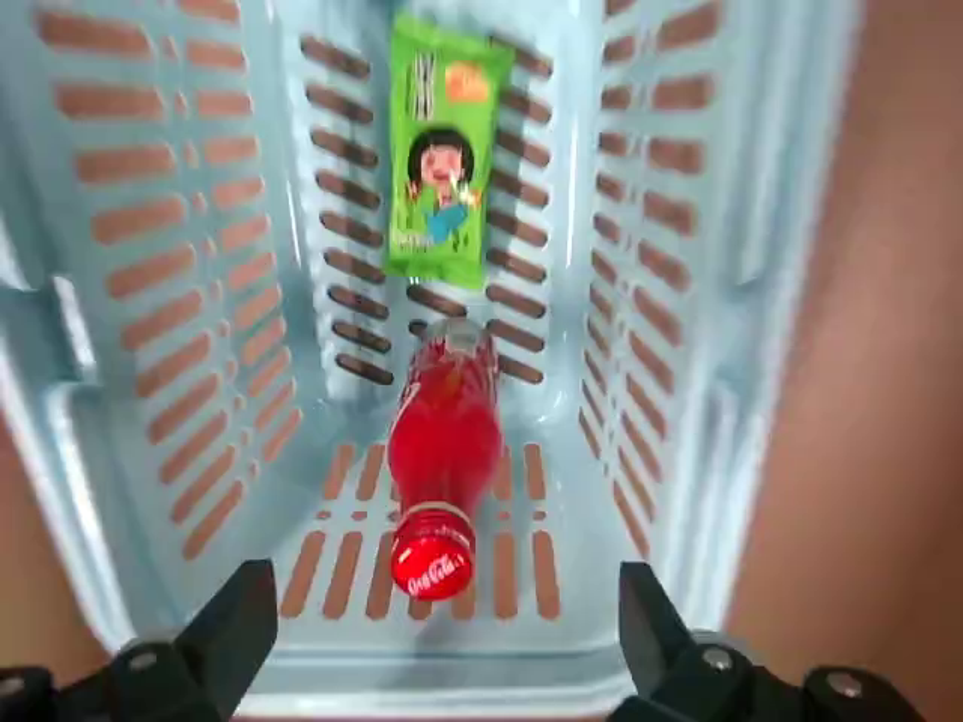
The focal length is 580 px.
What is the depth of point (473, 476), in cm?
23.0
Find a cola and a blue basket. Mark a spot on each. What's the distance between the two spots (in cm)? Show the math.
Cola: pixel (440, 453), depth ≈ 23.3 cm
Blue basket: pixel (137, 300), depth ≈ 20.9 cm
Offset across the image ≈ 12.3 cm
Depth offset = 23.3 − 20.9 = 2.4 cm
Distance = √(offset across the image² + depth offset²) = √(12.3² + 2.4²) = 12.5 cm
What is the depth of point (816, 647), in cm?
46.7
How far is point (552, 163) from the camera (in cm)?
31.5
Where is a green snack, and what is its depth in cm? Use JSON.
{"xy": [440, 151], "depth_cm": 28.3}
